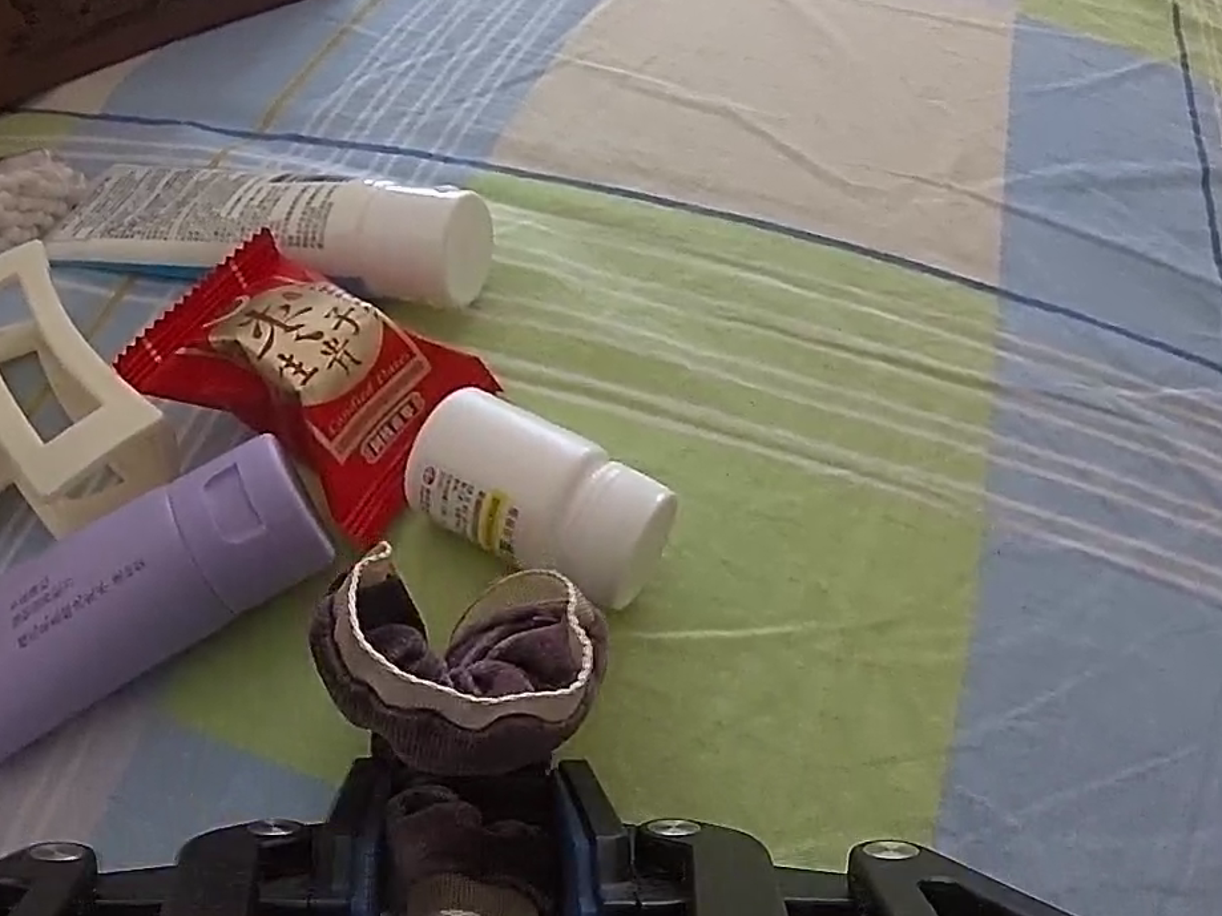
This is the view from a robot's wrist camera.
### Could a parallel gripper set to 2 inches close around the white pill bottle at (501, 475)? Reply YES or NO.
YES

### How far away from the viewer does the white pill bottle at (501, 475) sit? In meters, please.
~0.188 meters

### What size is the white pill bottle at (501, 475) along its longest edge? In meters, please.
~0.052 meters

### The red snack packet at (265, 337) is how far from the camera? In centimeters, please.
~20.4 centimeters

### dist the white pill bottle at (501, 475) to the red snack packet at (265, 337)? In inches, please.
~2.4 inches

